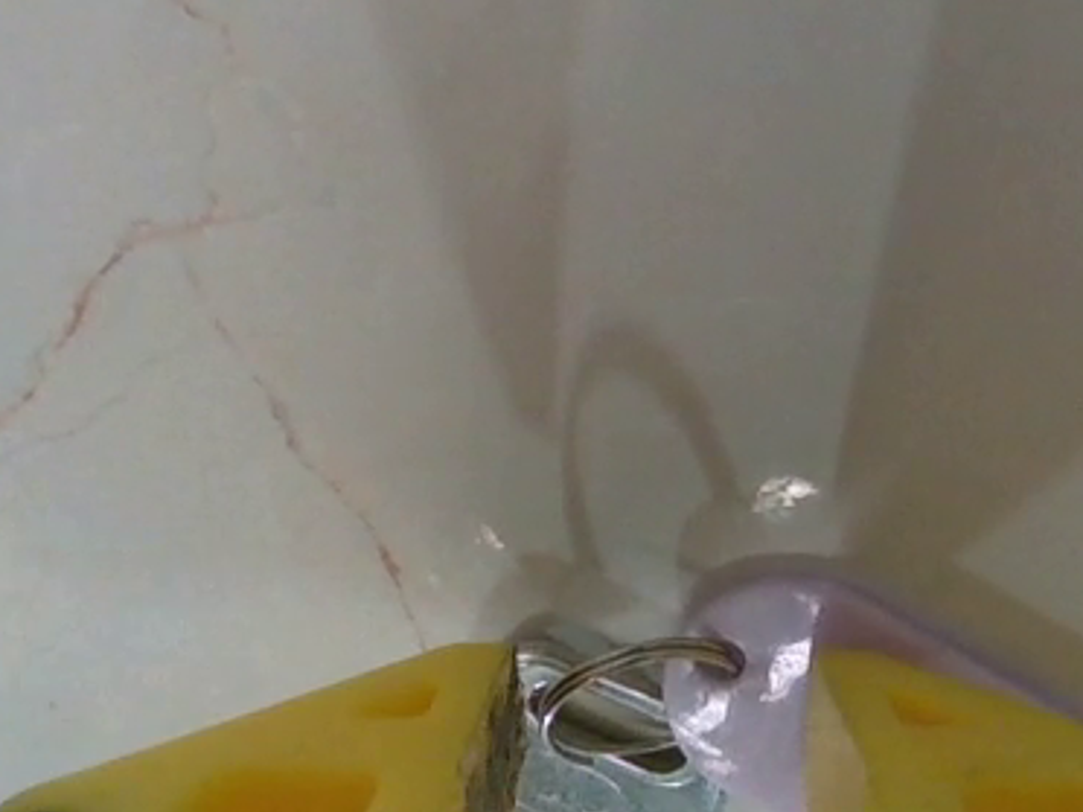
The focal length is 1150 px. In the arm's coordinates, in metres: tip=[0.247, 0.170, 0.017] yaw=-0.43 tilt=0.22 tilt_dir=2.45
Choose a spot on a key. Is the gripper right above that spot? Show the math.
Key: at (601, 810)
Going straight down, the gripper lands at: (677, 665)
Gap right in the picture ≈ -0.008 m
Gap up in the picture ≈ -0.019 m
Picture right, in the arm's axes = (cos(yaw), sin(yaw)) = (cos(-0.43), sin(-0.43)) = (0.909, -0.417)
Picture up, in the arm's axes = (-sin(yaw), cos(yaw)) = (0.417, 0.909)
Move = gap right × picture right + gap up × picture up = -0.008 × (0.909, -0.417) + (-0.019) × (0.417, 0.909) = (-0.015, -0.014) m
Target = tip + move = (0.247, 0.170) + (-0.015, -0.014) = (0.232, 0.156) m
Distance to move = √((-0.015)² + (-0.014)²) = 0.021 m
Lined up (within 0.02 m)? 0.021 ≥ 0.02, so no
